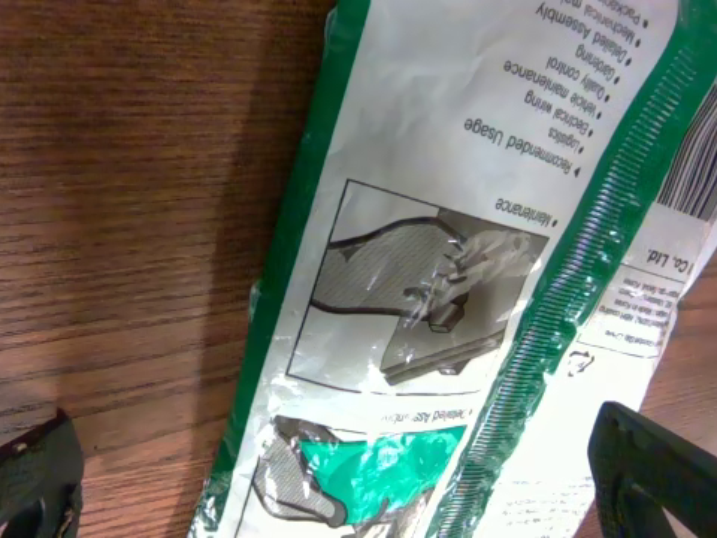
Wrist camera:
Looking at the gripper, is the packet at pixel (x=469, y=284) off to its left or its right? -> My answer: right.
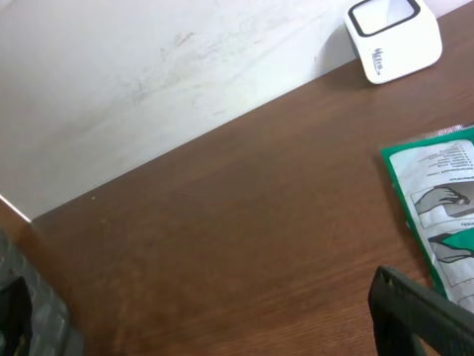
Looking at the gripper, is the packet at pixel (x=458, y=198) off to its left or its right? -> My answer: right.
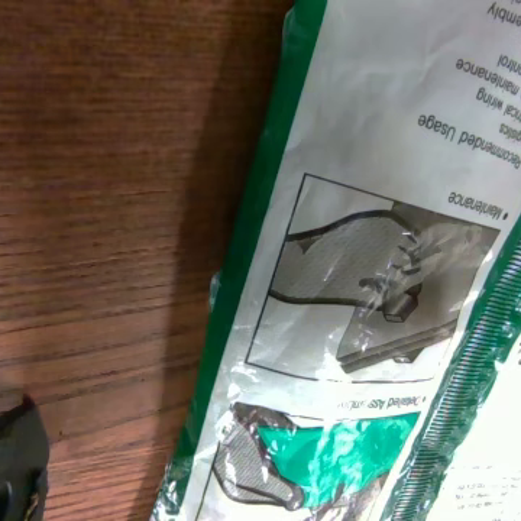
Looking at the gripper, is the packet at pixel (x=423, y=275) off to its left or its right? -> My answer: right.
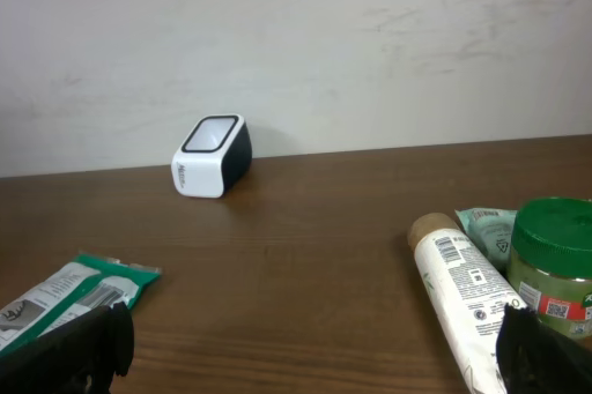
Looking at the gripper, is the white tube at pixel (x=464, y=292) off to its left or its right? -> My answer: right.
